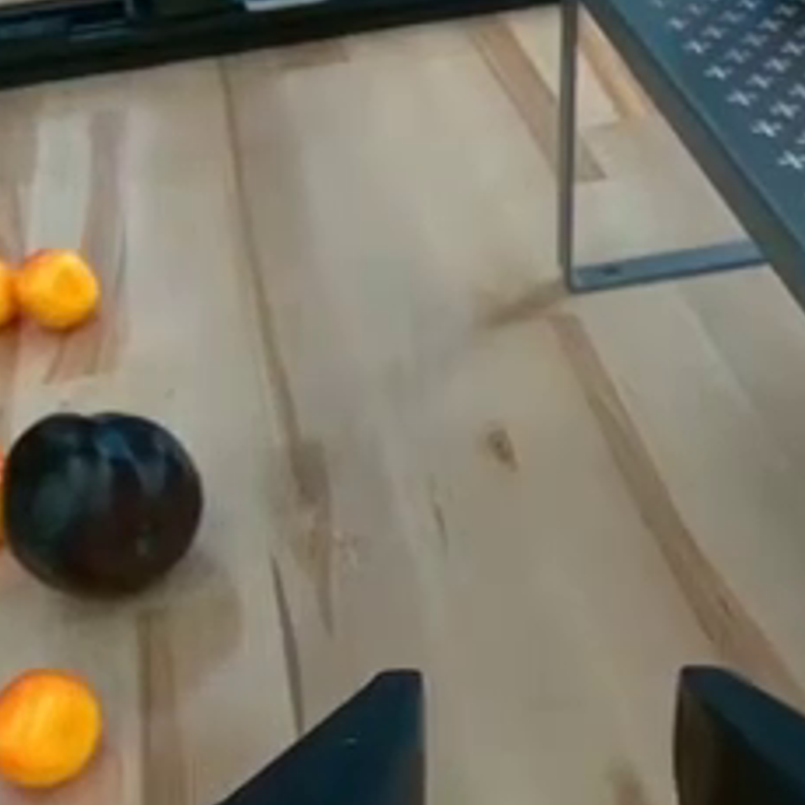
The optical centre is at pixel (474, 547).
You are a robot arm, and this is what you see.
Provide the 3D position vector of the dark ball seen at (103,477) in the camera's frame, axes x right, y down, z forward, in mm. (-104, -19, 329)
